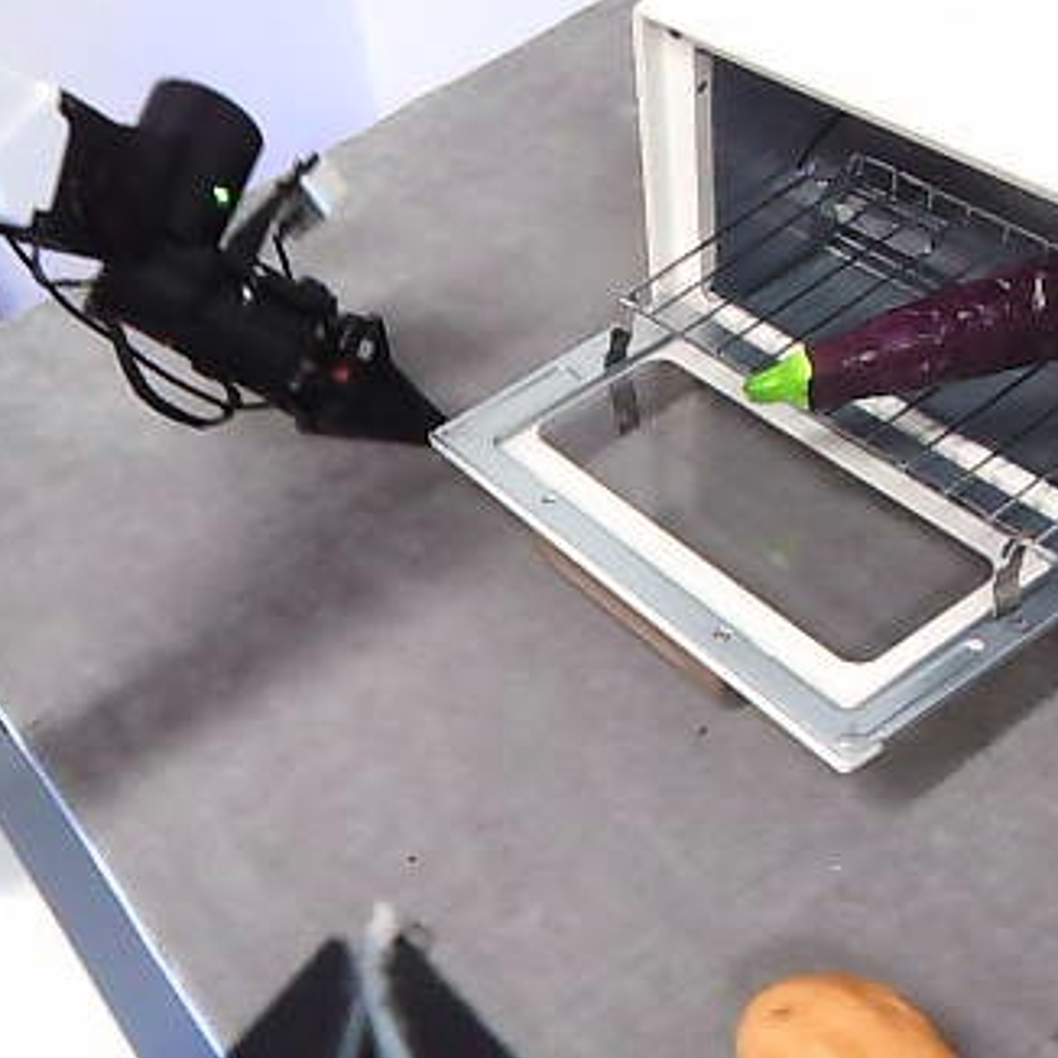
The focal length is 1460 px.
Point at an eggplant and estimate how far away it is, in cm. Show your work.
Position in the image: (1049, 306)
Edge pixels: (933, 295), (958, 379)
Size in the image = √((958 − 933)² + (379 − 295)²) = 88 px
True size ≈ 3.8 cm
Depth = focal length × true size ÷ size in the image = 1460 × 3.8 ÷ 88 = 63.0 cm
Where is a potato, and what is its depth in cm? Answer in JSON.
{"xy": [842, 1053], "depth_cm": 50.0}
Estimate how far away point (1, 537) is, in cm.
83.4
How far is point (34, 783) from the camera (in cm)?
72.2
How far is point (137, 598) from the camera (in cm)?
78.3
